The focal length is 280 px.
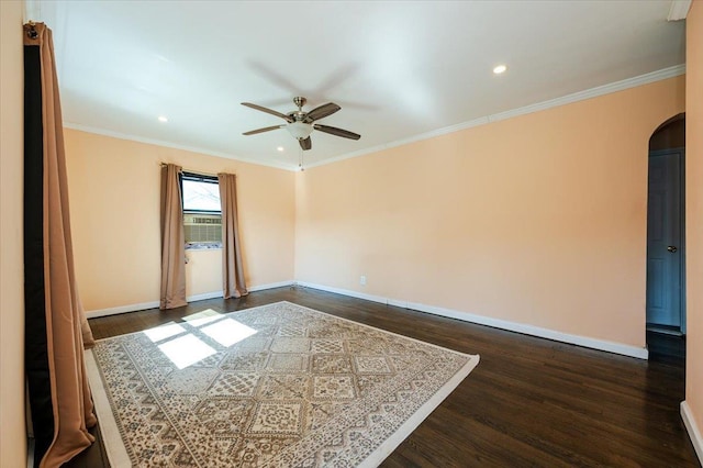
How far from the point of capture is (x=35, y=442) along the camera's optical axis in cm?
145

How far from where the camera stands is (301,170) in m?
6.16

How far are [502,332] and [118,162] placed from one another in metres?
5.74

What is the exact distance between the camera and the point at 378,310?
14.0 feet

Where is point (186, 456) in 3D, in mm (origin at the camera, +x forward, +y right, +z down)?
(1497, -892, 1200)

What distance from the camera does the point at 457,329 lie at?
136 inches

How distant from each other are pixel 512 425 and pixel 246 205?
17.0ft

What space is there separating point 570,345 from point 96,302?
19.6 feet

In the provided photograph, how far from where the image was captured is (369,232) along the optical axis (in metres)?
4.91

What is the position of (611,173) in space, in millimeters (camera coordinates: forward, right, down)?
(2773, 2597, -609)

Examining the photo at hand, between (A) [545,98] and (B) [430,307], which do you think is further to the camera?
(B) [430,307]

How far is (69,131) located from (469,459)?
5539 millimetres

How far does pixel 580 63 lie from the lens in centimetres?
242

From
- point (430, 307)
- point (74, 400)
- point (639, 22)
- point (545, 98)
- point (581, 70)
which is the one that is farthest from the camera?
point (430, 307)

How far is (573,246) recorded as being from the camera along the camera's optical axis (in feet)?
9.78

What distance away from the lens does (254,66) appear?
8.02 ft

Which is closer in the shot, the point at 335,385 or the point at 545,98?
the point at 335,385

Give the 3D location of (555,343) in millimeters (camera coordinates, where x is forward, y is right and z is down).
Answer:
(3008, 2209, 1185)

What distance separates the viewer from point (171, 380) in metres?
2.23

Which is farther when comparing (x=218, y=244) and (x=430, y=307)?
(x=218, y=244)

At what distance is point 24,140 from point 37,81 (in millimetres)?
310

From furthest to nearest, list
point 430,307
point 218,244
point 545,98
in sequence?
point 218,244
point 430,307
point 545,98

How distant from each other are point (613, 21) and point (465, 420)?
115 inches
